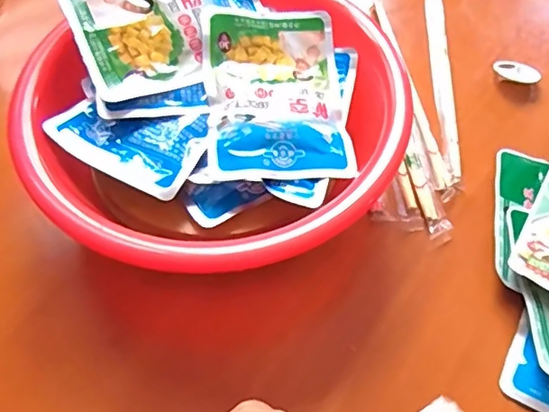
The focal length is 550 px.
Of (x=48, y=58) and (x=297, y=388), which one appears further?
(x=48, y=58)

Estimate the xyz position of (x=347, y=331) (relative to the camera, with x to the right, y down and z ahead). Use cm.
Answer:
(4.3, 7.3, 32.5)

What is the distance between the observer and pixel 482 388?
0.306 metres

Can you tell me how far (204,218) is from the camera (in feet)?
1.042

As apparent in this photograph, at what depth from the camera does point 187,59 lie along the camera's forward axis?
34.7cm

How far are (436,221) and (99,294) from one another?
216 millimetres

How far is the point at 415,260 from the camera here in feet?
1.131

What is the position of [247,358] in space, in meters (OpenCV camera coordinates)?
(-0.015, 0.087, 0.322)

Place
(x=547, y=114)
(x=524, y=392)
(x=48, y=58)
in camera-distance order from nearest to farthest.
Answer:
(x=524, y=392) < (x=48, y=58) < (x=547, y=114)

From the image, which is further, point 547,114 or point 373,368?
point 547,114

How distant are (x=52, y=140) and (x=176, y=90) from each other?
0.078 metres

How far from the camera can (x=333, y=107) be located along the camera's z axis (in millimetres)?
347

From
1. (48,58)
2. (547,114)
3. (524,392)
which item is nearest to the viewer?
(524,392)

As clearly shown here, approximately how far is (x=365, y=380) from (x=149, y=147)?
7.18 inches

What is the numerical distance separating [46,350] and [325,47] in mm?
253

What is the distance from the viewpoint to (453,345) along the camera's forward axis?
316mm

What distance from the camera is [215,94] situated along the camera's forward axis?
0.341 metres

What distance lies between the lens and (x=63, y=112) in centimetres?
33.3

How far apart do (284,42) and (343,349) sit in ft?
0.658

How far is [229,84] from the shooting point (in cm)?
34.2

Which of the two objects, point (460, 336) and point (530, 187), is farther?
point (530, 187)

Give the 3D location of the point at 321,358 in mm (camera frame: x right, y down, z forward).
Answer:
(27, 86, 318)

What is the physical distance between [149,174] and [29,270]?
3.99 inches
